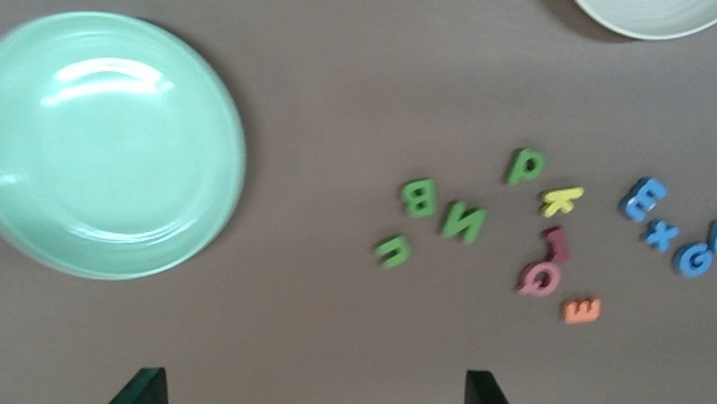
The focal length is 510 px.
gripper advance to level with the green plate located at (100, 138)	0.238 meters.
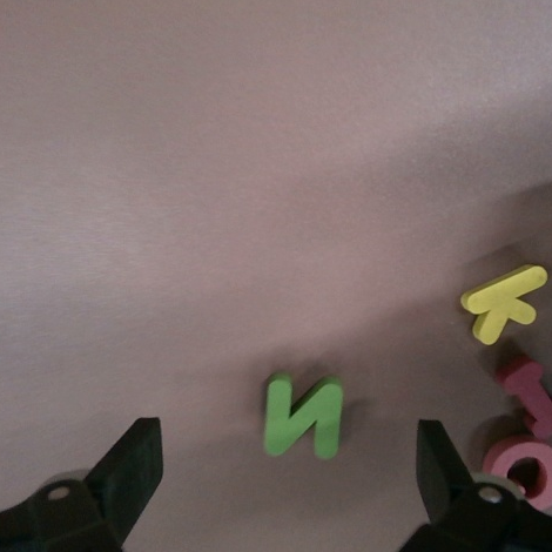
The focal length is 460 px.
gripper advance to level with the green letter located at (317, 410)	0.017 meters.
